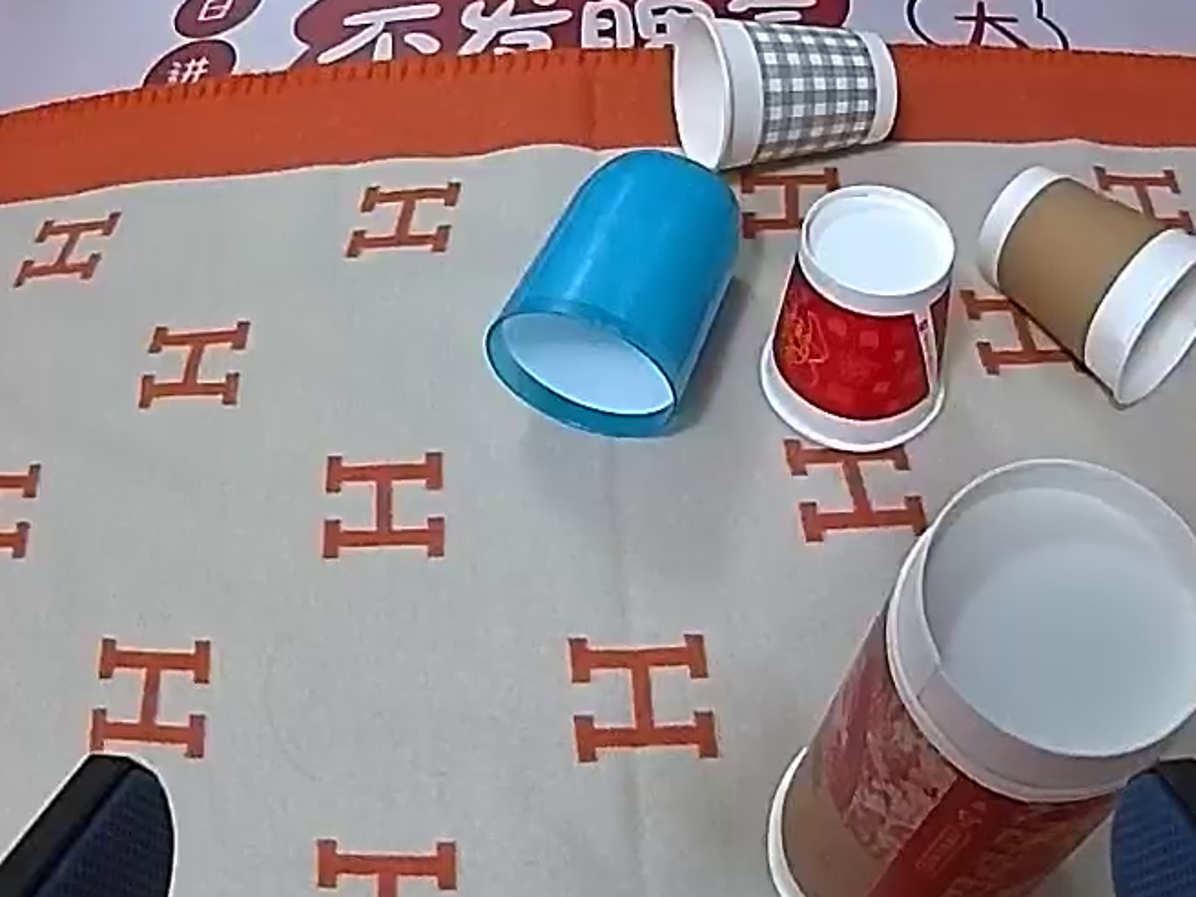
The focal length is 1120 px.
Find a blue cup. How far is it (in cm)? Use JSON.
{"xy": [618, 294], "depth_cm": 39.4}
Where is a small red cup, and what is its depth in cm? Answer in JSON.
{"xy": [865, 330], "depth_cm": 37.9}
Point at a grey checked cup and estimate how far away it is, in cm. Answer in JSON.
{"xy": [792, 93], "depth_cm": 46.9}
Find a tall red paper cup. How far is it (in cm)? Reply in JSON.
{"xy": [974, 741], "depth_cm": 19.4}
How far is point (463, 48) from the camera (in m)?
0.583
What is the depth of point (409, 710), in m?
0.372
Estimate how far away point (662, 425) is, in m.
0.427
